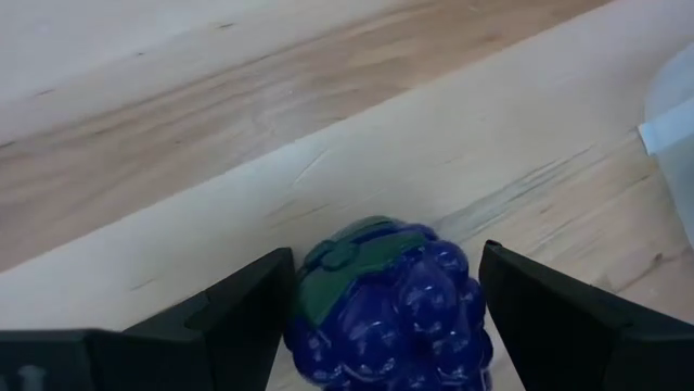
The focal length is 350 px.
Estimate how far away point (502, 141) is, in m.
0.124
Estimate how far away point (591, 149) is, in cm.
13.0
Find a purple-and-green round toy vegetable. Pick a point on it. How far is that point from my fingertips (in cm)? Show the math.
Where the fingertips would meet: pixel (383, 261), depth ≈ 11.0 cm
Purple-and-green round toy vegetable: pixel (386, 335), depth ≈ 8.0 cm
Forward = object depth − fingertip depth = 8.0 − 11.0 = -3.0 cm
Right of the fingertips ≈ -0.2 cm
Down from the fingertips ≈ 1.2 cm
Straight-line distance = √(forward² + right² + down²) = √((-3.0)² + (-0.2)² + 1.2²) = 3.2 cm
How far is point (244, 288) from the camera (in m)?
0.076
